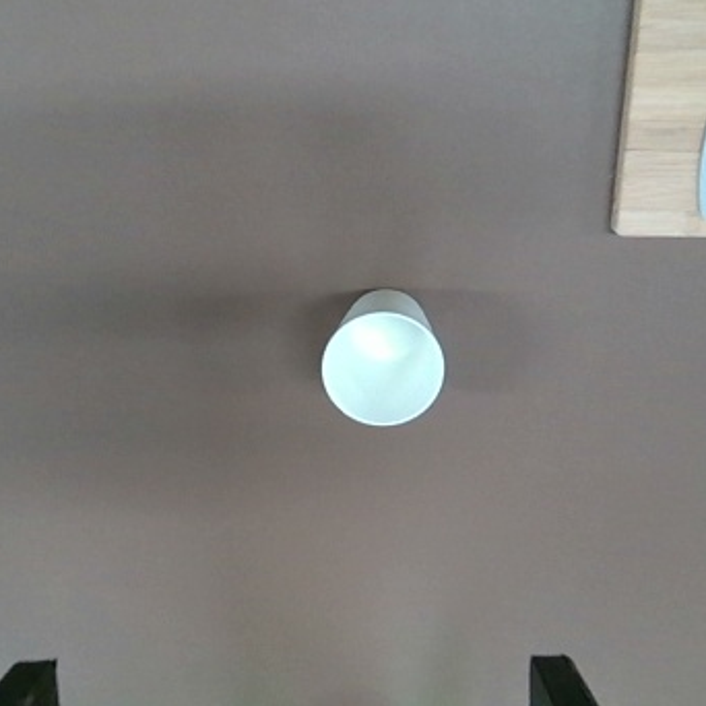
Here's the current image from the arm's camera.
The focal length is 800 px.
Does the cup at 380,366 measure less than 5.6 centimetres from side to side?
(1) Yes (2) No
2
